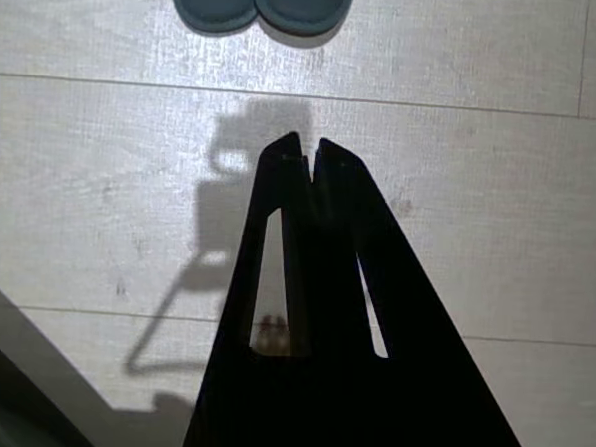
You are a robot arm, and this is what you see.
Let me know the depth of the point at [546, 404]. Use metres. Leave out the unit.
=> 0.584
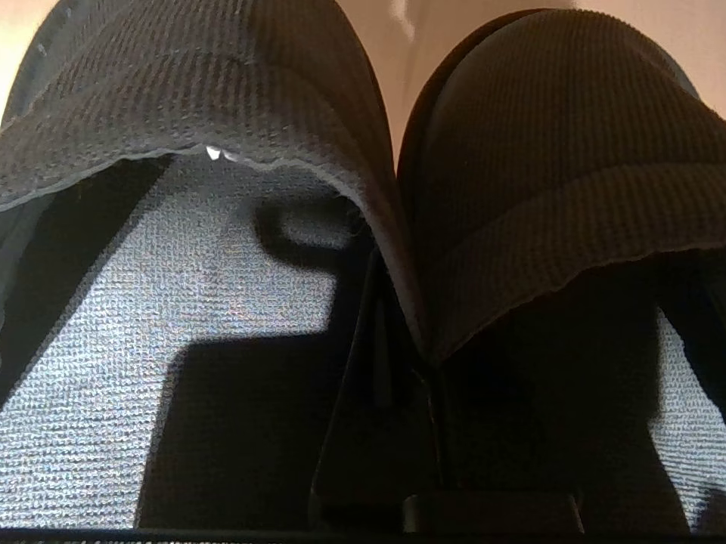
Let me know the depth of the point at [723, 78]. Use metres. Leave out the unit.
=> 0.274
